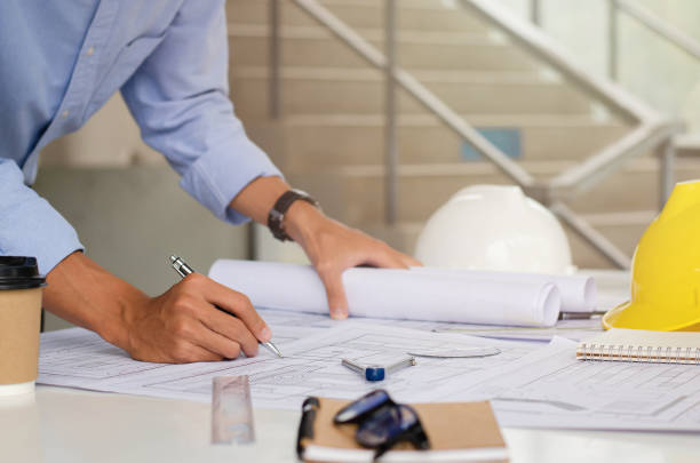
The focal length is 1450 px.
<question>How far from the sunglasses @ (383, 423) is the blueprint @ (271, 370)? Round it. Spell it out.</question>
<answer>thirty-one centimetres</answer>
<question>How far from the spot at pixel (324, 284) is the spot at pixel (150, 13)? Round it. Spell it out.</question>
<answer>forty-four centimetres</answer>
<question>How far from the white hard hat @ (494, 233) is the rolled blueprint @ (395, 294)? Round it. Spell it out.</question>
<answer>twenty-two centimetres</answer>
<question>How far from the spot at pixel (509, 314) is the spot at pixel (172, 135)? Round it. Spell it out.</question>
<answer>sixty-four centimetres</answer>
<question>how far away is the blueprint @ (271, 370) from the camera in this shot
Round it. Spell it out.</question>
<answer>one hundred fifty-one centimetres</answer>
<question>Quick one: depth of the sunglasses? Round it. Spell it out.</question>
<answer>one hundred twenty-two centimetres</answer>
